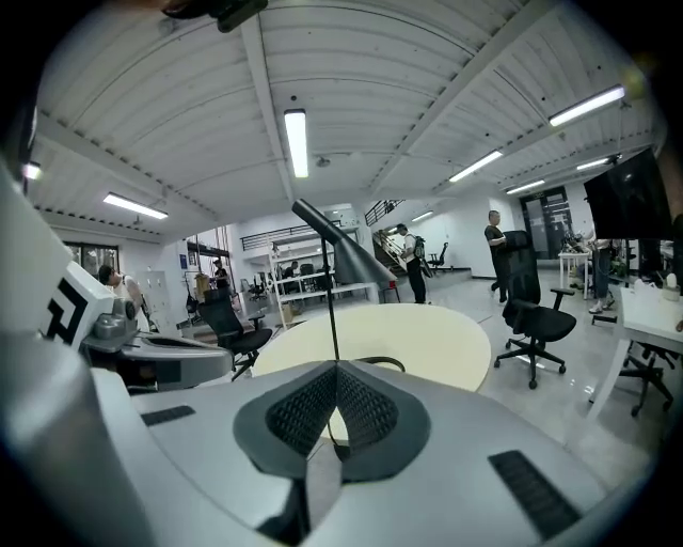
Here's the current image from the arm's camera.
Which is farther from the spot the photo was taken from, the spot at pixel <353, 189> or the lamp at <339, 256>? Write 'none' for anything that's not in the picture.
the spot at pixel <353, 189>
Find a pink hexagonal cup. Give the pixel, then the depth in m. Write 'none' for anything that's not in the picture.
none
